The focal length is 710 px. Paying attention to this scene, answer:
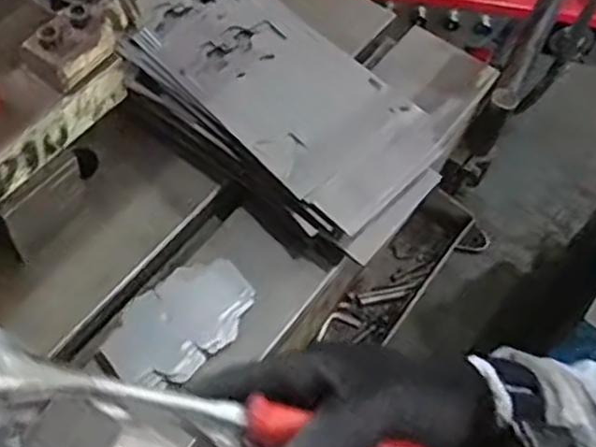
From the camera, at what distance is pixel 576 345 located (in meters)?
1.046

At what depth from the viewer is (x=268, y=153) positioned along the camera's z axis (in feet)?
1.957

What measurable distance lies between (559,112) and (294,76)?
1220 millimetres

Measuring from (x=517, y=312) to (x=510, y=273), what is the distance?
16.0cm

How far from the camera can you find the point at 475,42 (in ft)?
4.200

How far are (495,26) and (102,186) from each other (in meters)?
0.864

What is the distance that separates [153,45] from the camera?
2.101ft

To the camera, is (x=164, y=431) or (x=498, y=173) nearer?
(x=164, y=431)

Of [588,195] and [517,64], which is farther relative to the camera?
[588,195]

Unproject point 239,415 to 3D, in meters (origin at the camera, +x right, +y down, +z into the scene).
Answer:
(-0.027, 0.087, 0.336)

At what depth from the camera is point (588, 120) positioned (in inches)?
65.66

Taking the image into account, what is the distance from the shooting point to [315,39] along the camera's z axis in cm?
67.6

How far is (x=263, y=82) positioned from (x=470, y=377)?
350mm

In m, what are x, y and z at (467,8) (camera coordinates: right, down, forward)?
(0.293, -0.373, 1.219)

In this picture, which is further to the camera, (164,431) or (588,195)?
(588,195)

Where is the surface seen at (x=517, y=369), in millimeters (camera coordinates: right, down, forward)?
(115, 76, 399)

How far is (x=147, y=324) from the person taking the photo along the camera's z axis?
0.554 meters

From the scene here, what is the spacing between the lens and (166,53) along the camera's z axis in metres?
0.634

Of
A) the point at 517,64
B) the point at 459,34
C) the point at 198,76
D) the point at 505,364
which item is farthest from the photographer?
the point at 459,34

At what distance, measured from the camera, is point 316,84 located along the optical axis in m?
0.636

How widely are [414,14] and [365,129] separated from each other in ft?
2.239

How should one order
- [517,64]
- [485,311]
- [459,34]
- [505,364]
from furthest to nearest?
[485,311] → [459,34] → [517,64] → [505,364]

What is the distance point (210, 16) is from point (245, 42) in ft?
0.147
